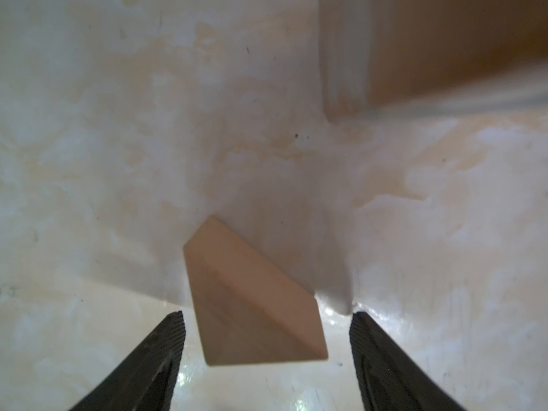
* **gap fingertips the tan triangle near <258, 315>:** 27 millimeters
